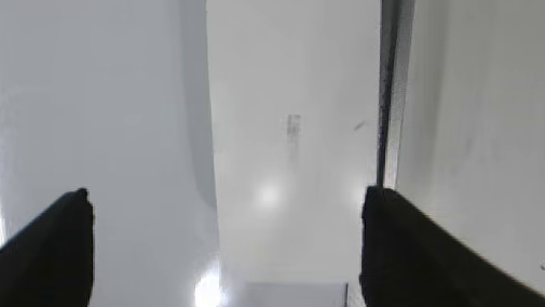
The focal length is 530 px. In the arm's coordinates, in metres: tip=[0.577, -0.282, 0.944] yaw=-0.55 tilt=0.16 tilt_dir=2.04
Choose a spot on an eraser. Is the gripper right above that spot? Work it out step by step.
Eraser: pixel (293, 116)
Where the gripper would land: (251, 106)
Gap right in the picture ≈ 0.015 m
Gap up in the picture ≈ -0.002 m
Picture right, in the arm's axes = (cos(yaw), sin(yaw)) = (cos(-0.55), sin(-0.55)) = (0.853, -0.523)
Picture up, in the arm's axes = (-sin(yaw), cos(yaw)) = (0.523, 0.853)
Move = gap right · picture right + gap up · picture up = 0.015 · (0.853, -0.523) + (-0.002) · (0.523, 0.853) = (0.012, -0.010) m
New position = tip + move = (0.577, -0.282) + (0.012, -0.010) = (0.589, -0.292) m
Distance to move = √(0.012² + (-0.010)²) = 0.016 m
Lined up (within 0.02 m)? 0.016 < 0.02, so yes
